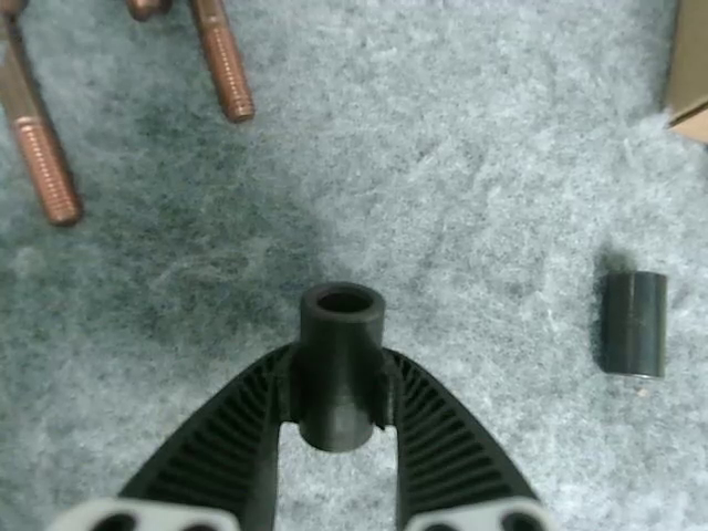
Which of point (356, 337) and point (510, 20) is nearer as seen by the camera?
point (356, 337)

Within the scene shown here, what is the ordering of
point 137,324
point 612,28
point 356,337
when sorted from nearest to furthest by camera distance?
point 356,337 < point 137,324 < point 612,28

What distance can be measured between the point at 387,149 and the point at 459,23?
0.057 m

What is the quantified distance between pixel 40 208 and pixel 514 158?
15.0 centimetres

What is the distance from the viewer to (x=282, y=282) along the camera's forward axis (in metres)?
0.151

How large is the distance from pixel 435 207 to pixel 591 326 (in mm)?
67

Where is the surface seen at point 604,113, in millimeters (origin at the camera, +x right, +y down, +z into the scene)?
(88, -57, 187)

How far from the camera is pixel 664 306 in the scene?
16.3 centimetres

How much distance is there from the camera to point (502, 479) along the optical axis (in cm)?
8.2

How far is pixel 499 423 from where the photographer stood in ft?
0.517

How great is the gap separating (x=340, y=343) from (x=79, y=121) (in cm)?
11.0

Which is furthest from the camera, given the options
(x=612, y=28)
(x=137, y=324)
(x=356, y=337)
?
(x=612, y=28)

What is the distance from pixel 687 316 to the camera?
0.591ft

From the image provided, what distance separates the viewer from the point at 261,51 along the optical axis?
0.163 meters

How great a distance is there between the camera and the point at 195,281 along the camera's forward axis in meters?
0.146

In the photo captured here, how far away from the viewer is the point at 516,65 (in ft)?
0.598

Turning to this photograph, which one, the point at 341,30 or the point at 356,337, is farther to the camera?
the point at 341,30

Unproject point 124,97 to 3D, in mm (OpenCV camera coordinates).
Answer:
(-74, -51, 152)

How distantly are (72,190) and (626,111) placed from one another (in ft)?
0.627

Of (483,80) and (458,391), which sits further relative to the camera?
(483,80)

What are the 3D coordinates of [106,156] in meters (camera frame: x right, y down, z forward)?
(-0.077, -0.033, 0.148)

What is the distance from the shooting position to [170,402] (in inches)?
5.53

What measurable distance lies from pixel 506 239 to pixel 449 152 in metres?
0.036
